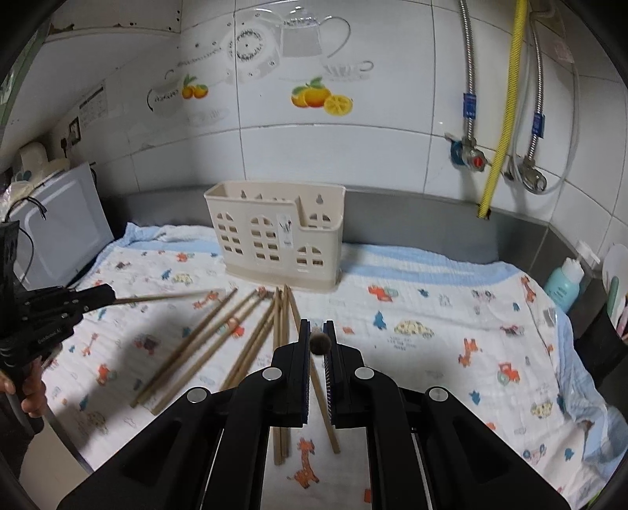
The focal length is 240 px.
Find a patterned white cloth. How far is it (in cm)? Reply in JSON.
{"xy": [451, 334], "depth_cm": 28.0}
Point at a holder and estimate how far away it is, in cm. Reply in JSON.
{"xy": [275, 243], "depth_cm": 32.2}
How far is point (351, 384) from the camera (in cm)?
7.3
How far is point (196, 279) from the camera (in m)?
0.385
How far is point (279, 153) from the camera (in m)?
0.394
